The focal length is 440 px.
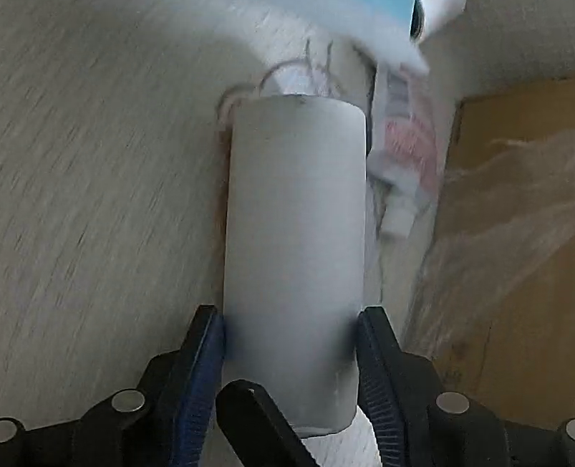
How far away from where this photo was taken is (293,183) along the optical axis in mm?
121

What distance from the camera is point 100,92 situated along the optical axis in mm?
114

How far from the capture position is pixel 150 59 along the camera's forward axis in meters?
0.126

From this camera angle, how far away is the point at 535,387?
6.58 inches

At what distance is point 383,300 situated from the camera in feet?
0.709

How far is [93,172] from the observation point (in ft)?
0.371

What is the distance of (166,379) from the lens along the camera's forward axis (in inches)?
3.51

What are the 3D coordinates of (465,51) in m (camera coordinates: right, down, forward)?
(0.128, -0.130, 0.280)

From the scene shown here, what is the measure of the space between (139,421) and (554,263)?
0.195 m

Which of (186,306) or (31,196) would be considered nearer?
(31,196)

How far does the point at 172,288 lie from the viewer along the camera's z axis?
0.133 metres

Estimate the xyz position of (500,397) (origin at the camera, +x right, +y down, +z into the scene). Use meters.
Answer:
(0.096, 0.076, 0.175)

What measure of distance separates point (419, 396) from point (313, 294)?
0.143ft

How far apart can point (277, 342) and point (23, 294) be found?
0.226 feet

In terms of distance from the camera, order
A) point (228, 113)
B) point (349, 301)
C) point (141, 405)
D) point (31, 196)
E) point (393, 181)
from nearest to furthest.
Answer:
point (141, 405) → point (31, 196) → point (349, 301) → point (228, 113) → point (393, 181)

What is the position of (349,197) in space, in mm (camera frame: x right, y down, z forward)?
(18, -10, 127)

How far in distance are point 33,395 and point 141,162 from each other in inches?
2.90

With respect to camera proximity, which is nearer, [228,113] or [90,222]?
[90,222]

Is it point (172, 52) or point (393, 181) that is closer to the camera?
point (172, 52)

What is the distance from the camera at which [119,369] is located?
0.387 ft

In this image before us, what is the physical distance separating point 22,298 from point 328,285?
0.082m

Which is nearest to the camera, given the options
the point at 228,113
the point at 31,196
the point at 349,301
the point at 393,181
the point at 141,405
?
the point at 141,405
